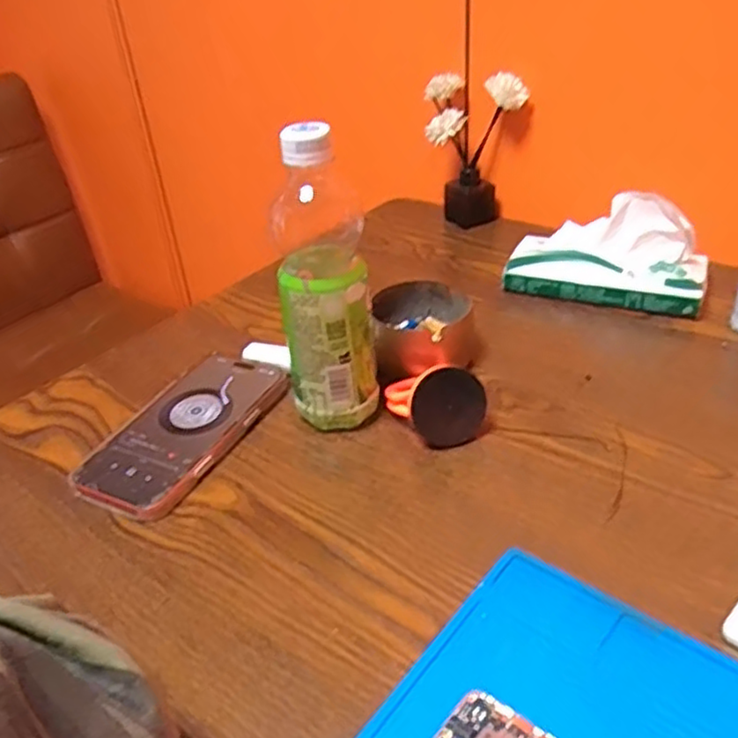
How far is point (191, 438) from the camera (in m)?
0.50
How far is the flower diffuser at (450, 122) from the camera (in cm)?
77.0
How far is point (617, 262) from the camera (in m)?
0.59
